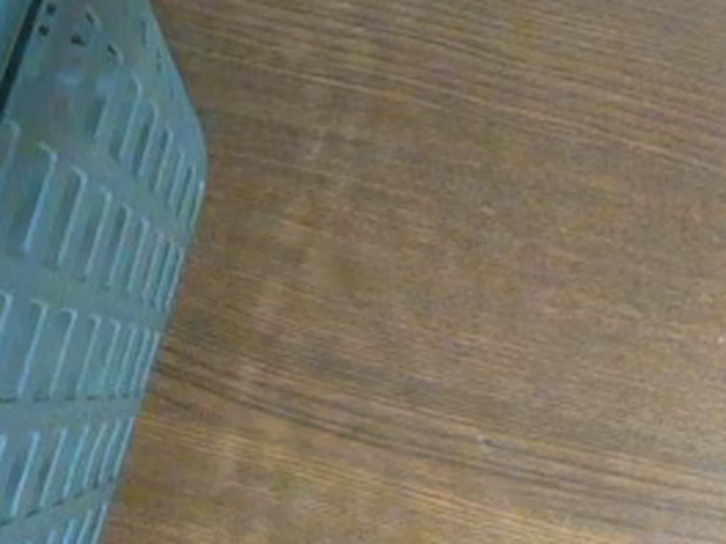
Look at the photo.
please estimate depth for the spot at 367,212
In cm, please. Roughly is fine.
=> 43 cm
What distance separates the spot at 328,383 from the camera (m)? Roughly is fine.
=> 0.42 m
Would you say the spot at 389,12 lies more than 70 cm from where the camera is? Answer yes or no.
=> No
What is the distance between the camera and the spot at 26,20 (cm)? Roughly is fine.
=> 16 cm
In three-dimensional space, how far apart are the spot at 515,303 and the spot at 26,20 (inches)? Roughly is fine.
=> 11 in
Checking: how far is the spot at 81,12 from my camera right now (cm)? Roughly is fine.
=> 23 cm
